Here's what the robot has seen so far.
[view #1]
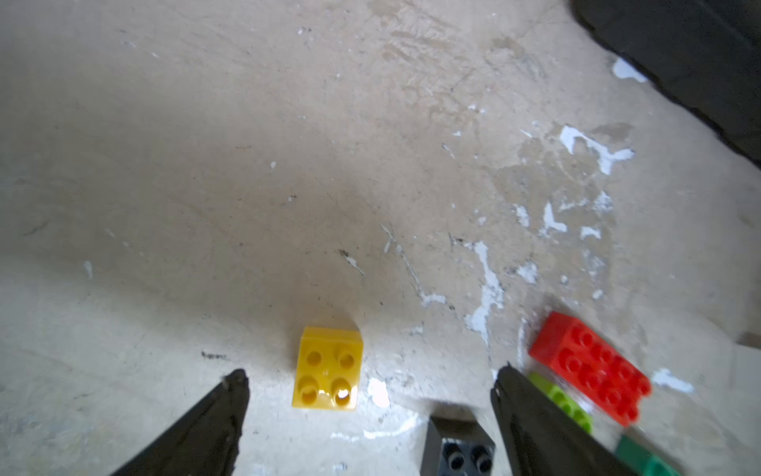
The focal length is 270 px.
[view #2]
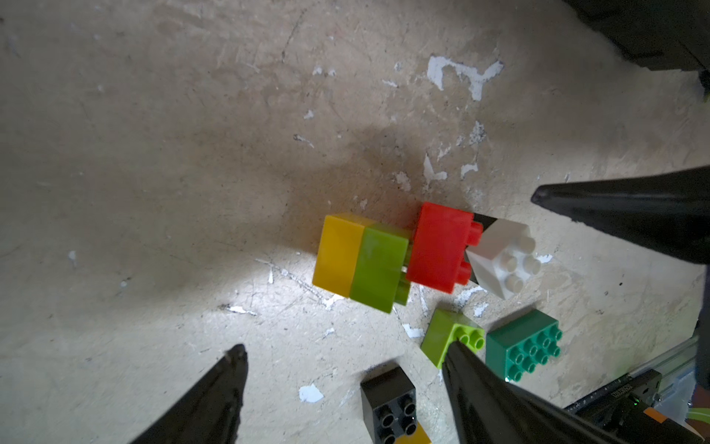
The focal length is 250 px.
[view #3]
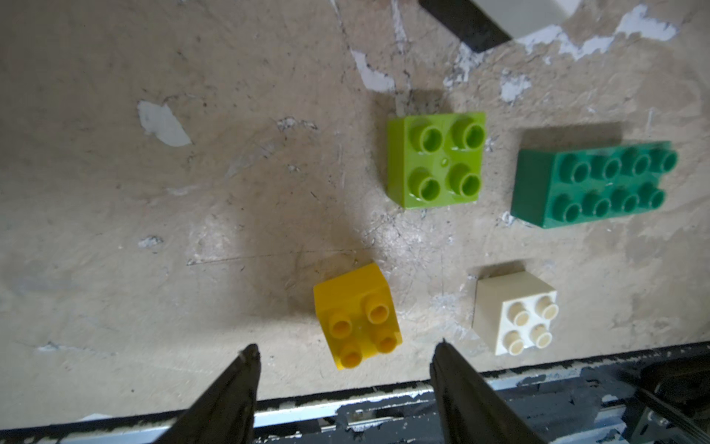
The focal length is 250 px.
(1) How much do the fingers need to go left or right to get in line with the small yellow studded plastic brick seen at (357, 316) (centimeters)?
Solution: 0.2 centimeters right.
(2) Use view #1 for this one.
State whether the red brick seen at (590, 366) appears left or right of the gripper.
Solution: Right.
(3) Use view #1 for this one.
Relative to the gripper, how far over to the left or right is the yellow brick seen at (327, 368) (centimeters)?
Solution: 2.5 centimeters left.
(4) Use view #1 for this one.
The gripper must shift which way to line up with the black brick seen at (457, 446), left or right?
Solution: Right.
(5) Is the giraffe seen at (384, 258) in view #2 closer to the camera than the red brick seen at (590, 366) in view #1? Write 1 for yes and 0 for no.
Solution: 1
